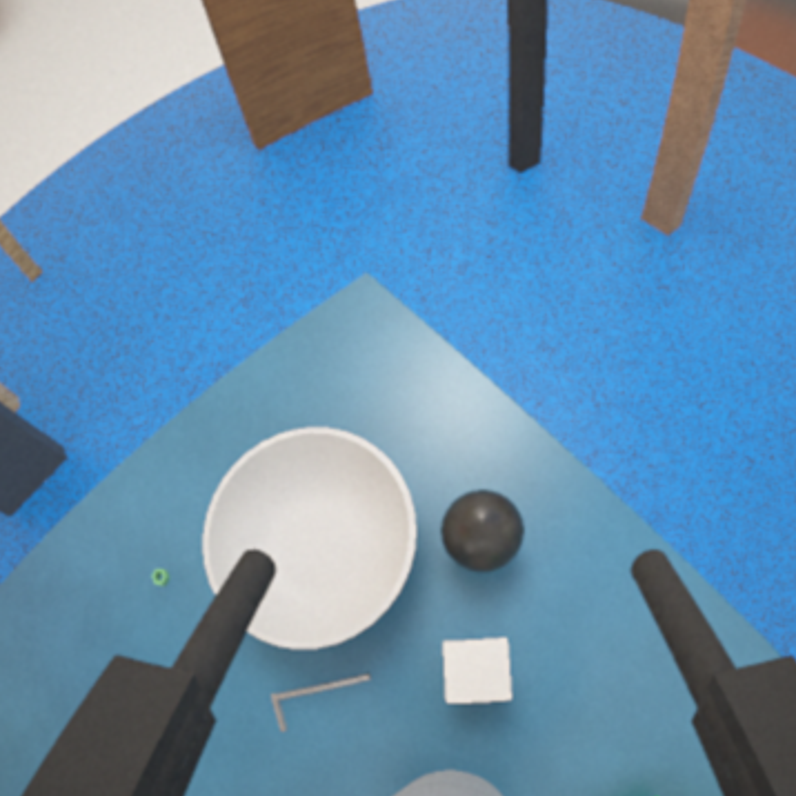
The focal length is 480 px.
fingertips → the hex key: 15 centimeters
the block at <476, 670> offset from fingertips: right 1 centimeter, then down 9 centimeters, then forward 4 centimeters
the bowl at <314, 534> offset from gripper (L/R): left 8 centimeters
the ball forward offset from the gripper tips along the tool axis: 7 centimeters
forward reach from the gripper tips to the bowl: 11 centimeters
